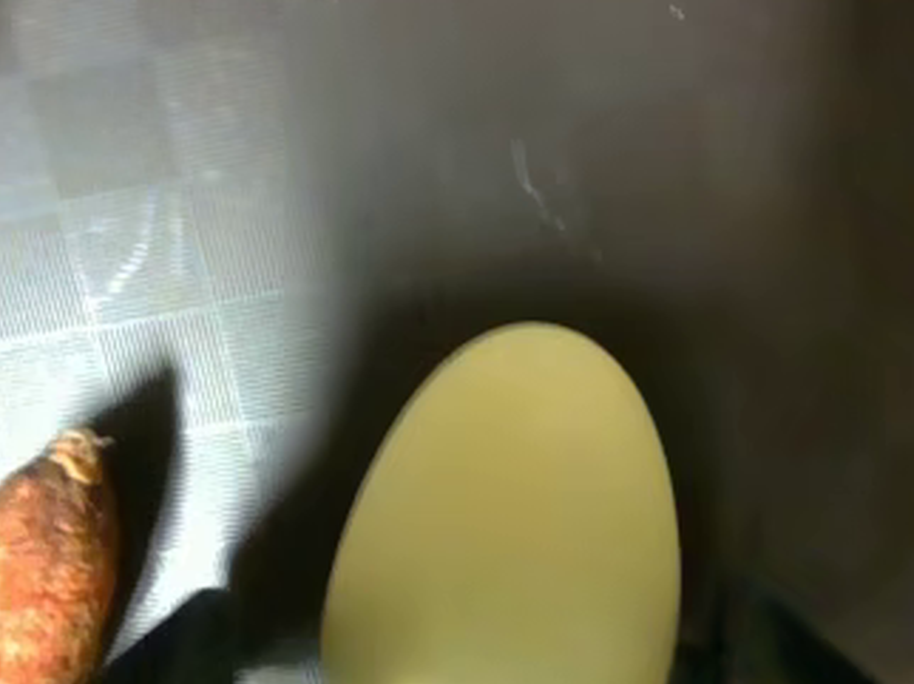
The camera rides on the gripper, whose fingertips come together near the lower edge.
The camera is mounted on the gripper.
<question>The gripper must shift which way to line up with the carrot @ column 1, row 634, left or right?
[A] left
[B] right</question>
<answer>[A]</answer>
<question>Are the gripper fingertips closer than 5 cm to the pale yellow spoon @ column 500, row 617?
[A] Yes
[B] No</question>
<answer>[A]</answer>
